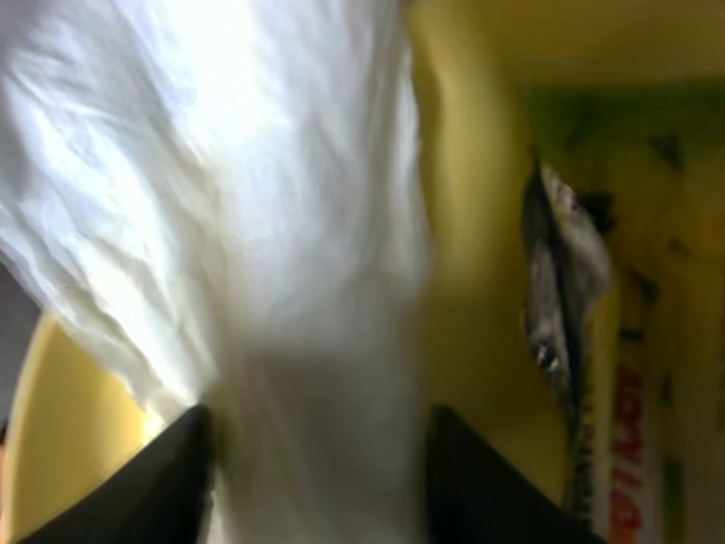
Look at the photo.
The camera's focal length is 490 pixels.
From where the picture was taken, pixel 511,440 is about 9.7 centimetres away.
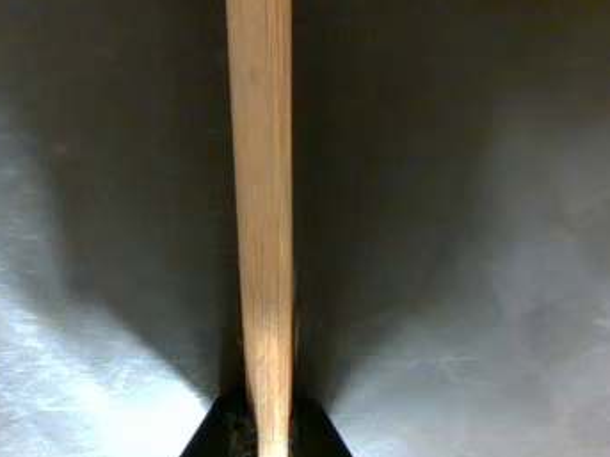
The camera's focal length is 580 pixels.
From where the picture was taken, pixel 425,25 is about 6.7 centimetres away.
